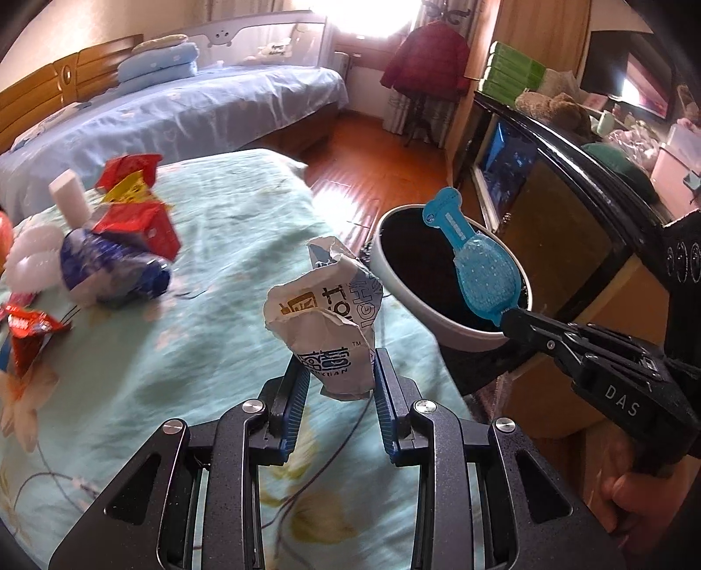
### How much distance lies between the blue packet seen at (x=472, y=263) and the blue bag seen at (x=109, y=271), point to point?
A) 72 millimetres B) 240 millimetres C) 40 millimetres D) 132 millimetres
B

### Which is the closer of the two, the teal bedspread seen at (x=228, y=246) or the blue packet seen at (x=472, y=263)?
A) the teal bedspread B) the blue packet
B

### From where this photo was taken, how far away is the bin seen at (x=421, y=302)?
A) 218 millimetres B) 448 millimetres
A

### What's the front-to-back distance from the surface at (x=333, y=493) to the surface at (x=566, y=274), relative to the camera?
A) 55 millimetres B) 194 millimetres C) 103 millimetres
B

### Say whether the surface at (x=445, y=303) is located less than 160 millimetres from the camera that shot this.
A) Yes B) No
B

